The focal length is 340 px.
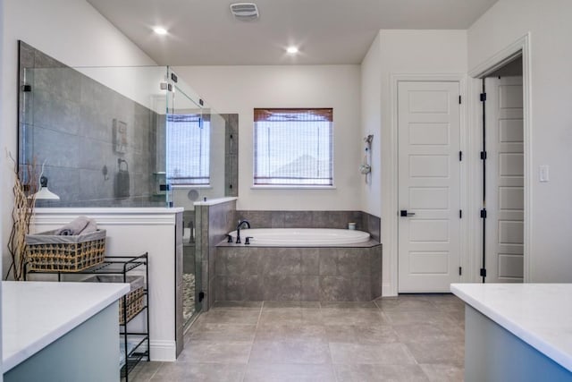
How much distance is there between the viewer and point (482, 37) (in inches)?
126

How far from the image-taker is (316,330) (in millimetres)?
2605

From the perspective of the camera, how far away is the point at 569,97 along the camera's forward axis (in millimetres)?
2223

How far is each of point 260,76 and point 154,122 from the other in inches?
71.4

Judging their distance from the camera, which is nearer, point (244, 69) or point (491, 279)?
point (491, 279)

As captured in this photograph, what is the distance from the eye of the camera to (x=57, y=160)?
7.70 feet

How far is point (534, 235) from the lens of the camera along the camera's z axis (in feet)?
8.16

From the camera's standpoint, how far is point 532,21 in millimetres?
2537

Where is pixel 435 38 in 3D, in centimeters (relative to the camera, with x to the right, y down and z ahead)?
(153, -155, 347)

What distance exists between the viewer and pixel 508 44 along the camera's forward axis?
2.80 metres

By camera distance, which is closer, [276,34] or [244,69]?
[276,34]

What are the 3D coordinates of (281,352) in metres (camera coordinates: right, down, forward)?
(-0.03, 1.07, 2.27)

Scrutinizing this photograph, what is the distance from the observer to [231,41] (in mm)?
3699

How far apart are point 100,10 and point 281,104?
219 centimetres

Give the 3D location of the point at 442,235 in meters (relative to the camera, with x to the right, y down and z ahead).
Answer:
(1.59, 0.45, 3.46)

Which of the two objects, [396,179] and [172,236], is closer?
[172,236]

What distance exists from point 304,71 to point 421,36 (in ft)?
4.91

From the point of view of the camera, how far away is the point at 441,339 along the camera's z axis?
2.47 m

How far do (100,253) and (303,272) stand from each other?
1846 millimetres

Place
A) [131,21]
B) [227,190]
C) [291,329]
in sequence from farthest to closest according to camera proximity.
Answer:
1. [227,190]
2. [131,21]
3. [291,329]

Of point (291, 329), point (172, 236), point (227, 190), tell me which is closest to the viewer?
point (172, 236)

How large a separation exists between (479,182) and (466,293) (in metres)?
2.74

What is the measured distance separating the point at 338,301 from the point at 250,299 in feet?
2.75
